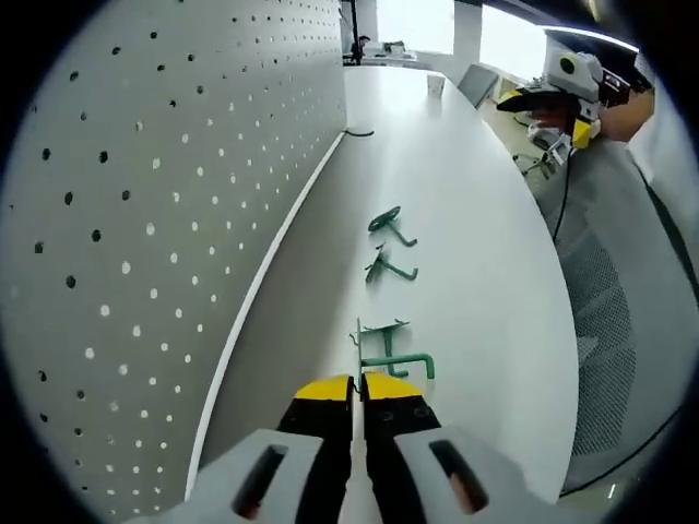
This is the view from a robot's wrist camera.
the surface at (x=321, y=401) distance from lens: 78 mm
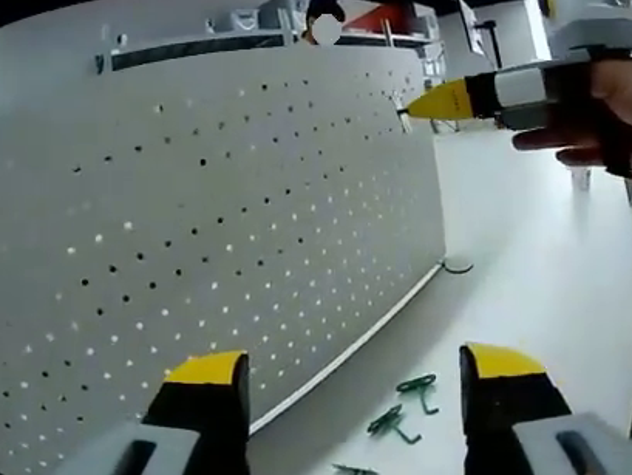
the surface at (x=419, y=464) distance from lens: 238 mm
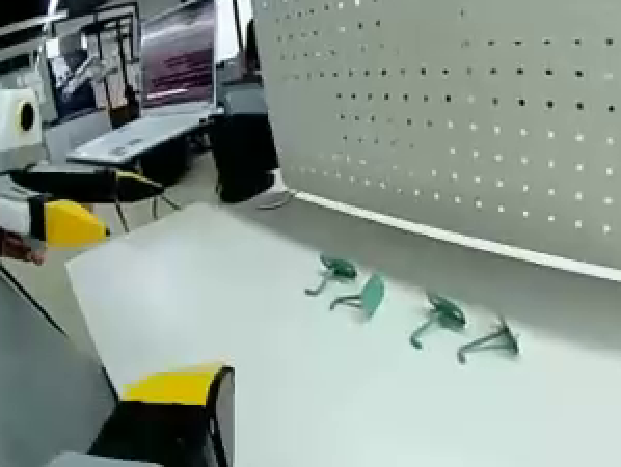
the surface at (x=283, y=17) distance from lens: 517 mm
